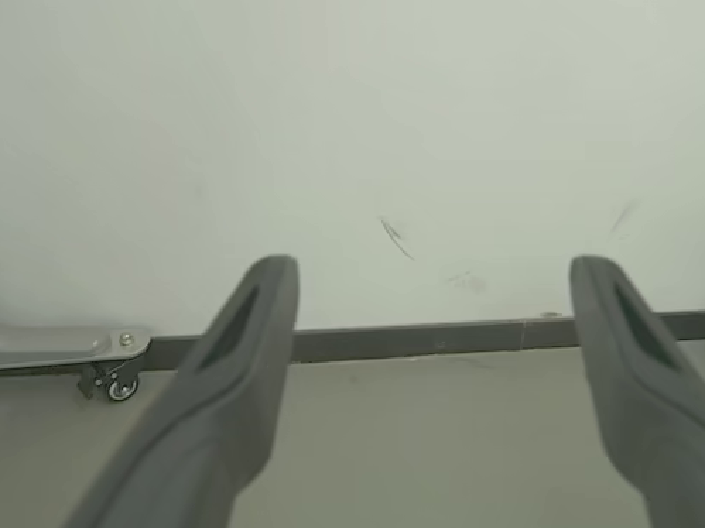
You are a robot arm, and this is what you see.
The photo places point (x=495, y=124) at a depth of 72.7 centimeters.
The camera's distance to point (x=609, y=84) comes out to 69.6 centimeters.
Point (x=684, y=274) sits 83.5 centimeters from the camera.
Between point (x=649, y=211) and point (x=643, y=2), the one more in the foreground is point (x=643, y=2).
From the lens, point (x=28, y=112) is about 73.6 centimeters away.
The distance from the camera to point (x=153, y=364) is 90.5 centimeters.
